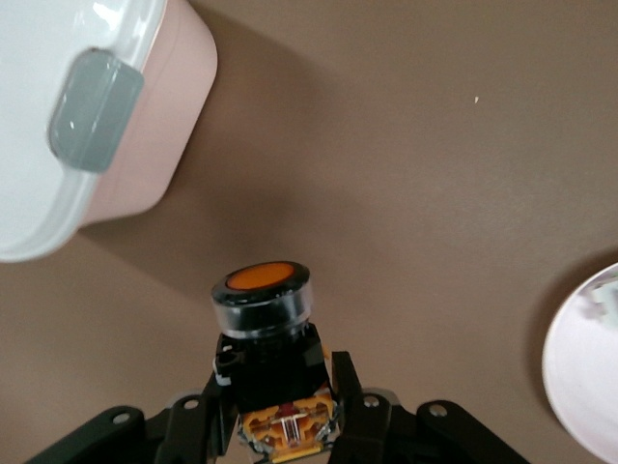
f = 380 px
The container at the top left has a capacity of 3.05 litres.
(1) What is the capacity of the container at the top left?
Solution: The container's capacity is 3.05 litres.
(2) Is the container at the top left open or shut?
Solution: The container is shut, with its lid on.
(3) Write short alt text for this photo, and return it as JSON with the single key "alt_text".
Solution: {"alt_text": "Black gripper with an orange-topped push button, near a pale pink container and a pale plate on a brown surface"}
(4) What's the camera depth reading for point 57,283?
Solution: The range from the camera to point 57,283 is 40.4 cm.
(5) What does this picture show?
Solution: A black gripper is at a push button with an orange top, above a brown surface with a pale pink lidded container at the upper left and part of a pale round plate at the right.
